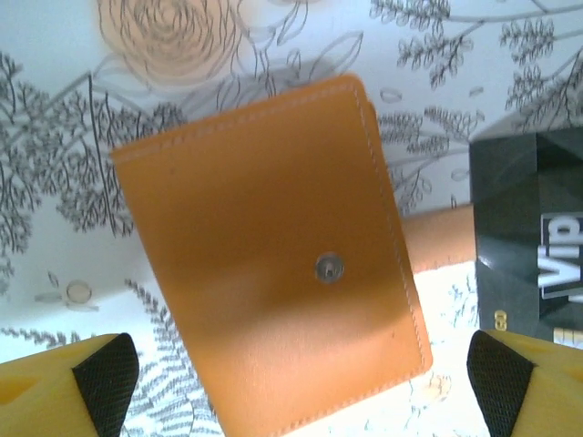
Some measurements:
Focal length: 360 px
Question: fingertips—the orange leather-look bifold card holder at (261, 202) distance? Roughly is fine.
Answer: 4 cm

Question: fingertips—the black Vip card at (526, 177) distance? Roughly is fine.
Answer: 9 cm

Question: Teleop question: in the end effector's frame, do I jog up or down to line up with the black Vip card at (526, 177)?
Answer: up

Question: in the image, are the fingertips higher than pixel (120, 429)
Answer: yes

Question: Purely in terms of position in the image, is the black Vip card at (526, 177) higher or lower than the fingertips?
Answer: higher

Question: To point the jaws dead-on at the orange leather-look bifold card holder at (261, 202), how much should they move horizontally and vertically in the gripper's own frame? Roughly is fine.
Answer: 1 cm to the left and 3 cm up

